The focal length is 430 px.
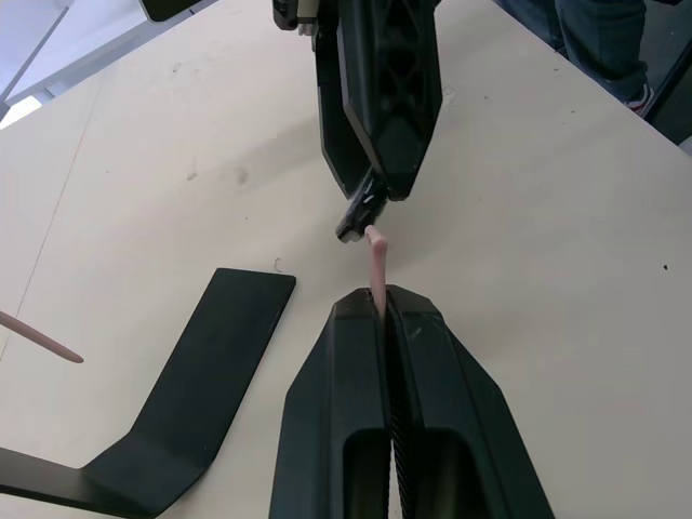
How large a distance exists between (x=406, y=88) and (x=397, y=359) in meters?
0.07

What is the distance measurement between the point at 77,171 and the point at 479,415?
50.7 cm

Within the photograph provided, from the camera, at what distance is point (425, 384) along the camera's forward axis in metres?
0.06

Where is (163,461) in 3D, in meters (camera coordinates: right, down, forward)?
(-0.079, 0.090, 0.188)

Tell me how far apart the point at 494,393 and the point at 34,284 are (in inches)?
15.53

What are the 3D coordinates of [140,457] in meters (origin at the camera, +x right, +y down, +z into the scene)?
(-0.092, 0.091, 0.193)

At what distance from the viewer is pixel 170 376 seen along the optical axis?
8.57 inches

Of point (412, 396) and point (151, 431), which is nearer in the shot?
point (412, 396)

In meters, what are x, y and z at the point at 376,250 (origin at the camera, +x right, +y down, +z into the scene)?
(0.007, -0.002, 0.092)

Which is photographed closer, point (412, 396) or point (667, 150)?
point (412, 396)

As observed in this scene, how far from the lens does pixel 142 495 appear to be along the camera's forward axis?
17.7cm

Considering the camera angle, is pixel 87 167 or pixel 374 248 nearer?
pixel 374 248

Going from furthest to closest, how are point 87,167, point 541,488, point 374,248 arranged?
point 87,167 → point 374,248 → point 541,488

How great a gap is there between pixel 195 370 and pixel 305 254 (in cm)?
8.2

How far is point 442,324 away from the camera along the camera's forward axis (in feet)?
0.24

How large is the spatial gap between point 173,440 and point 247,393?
3.9 centimetres

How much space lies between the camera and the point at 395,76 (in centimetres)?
11.1

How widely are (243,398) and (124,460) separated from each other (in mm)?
62

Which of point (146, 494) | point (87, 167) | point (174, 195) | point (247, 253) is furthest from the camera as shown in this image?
point (87, 167)

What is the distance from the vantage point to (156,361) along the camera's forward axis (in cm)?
23.2

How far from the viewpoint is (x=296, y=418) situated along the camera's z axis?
63 mm

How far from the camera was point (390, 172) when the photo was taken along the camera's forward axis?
0.367 ft

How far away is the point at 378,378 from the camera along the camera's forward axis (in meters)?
0.06
